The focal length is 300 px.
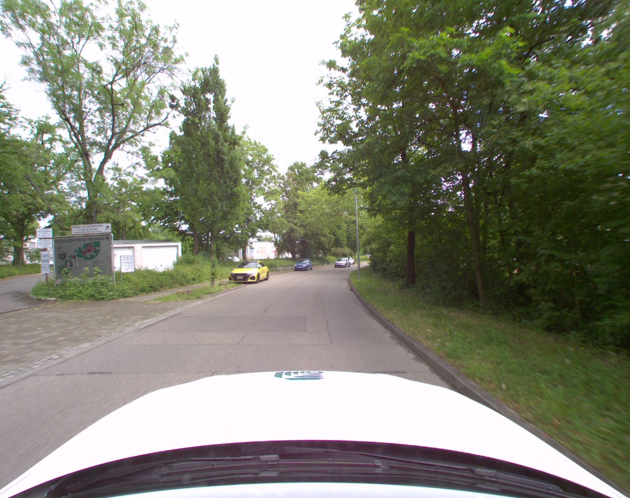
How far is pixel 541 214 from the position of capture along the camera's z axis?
5.70 m

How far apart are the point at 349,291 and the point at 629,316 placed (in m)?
10.0

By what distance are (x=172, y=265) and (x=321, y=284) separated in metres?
10.7

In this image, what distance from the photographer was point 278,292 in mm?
13714

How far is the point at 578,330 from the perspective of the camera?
5080 millimetres

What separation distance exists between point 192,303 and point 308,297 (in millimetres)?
4432

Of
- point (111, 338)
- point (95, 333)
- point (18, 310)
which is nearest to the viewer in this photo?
point (111, 338)

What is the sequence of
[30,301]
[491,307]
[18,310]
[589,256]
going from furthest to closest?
1. [30,301]
2. [18,310]
3. [491,307]
4. [589,256]

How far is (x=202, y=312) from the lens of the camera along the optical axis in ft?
28.4

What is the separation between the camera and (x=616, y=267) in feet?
14.9

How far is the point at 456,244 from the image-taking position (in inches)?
346

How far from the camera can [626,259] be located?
4.41 meters

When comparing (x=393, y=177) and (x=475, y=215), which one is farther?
(x=475, y=215)

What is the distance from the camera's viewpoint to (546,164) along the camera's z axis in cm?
498

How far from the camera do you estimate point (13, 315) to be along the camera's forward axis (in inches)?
334

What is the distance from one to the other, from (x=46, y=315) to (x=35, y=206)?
2664cm

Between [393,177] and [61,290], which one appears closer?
[393,177]

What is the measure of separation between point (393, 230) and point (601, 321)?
9.85 meters

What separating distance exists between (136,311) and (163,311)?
0.85 metres

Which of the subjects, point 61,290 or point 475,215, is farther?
point 61,290

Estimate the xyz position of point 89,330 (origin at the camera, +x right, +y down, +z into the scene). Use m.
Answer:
(-5.10, 1.81, 6.41)

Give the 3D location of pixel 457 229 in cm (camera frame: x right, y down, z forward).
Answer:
(409, -56, 910)

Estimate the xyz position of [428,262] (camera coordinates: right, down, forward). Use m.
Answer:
(3.99, 0.47, 11.09)
